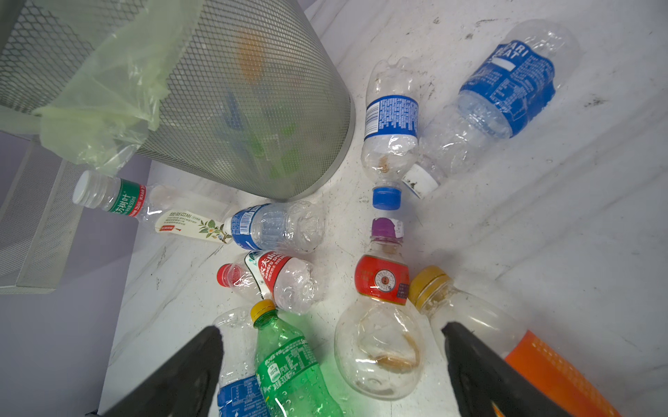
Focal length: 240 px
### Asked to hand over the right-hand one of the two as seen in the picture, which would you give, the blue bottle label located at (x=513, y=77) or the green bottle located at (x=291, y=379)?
the blue bottle label

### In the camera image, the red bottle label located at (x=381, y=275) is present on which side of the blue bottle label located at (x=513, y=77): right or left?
left

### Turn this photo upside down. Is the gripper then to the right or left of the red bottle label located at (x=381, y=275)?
right

